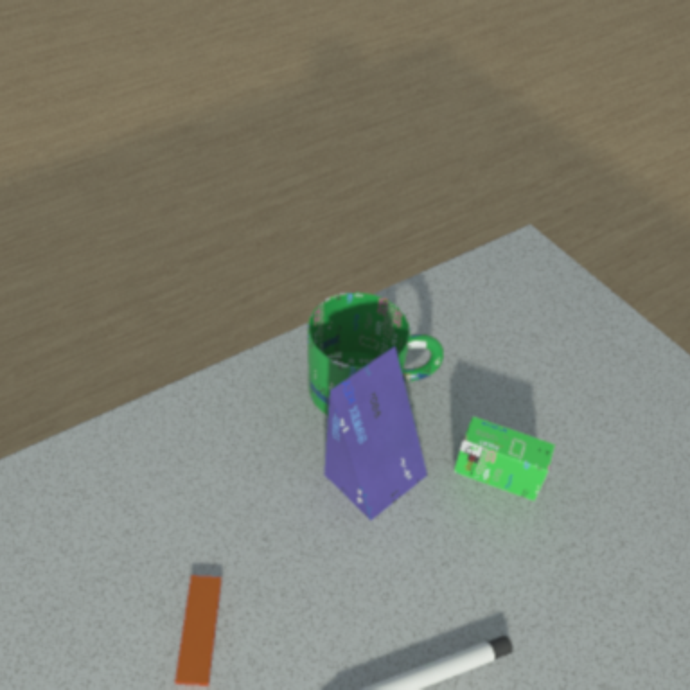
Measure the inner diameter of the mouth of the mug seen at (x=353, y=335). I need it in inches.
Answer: 2.8 inches
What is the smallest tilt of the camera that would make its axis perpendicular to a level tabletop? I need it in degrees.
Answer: 41°
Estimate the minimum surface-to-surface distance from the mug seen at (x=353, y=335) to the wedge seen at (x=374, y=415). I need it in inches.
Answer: 0.4 inches
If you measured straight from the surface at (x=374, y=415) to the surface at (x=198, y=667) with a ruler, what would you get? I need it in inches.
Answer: 7.3 inches
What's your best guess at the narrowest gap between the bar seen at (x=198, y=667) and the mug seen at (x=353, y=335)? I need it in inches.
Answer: 5.8 inches
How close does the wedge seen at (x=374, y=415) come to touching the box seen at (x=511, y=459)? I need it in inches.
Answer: 0.7 inches
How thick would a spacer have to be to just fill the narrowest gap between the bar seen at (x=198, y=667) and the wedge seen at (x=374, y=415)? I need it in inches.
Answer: 4.0 inches
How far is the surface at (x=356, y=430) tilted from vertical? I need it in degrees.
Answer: 26°
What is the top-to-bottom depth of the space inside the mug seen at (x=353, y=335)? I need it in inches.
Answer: 2.5 inches
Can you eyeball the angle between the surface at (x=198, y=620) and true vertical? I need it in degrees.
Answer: 90°
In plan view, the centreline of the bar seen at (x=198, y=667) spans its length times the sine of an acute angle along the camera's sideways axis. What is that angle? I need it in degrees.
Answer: 3°
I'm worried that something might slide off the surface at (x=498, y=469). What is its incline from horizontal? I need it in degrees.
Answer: 90°
